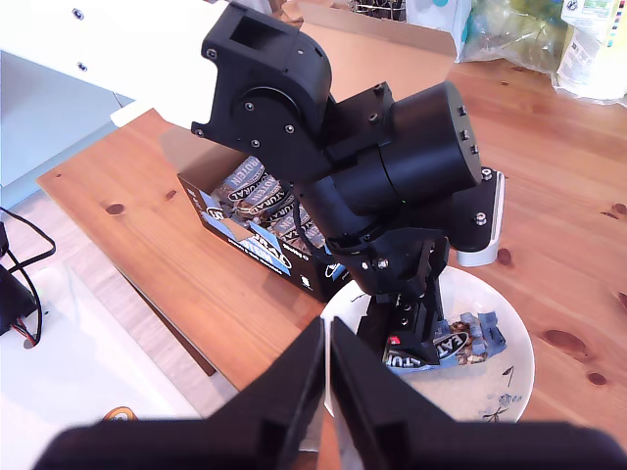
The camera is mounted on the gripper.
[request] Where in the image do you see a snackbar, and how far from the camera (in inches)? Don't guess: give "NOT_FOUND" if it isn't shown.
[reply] (465, 343), 14.4 inches
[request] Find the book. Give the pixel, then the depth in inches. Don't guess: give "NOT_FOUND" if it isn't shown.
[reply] NOT_FOUND
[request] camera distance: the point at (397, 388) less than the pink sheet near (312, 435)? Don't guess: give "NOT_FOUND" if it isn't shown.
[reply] NOT_FOUND
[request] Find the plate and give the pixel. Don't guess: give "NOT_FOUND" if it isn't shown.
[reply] (509, 376)
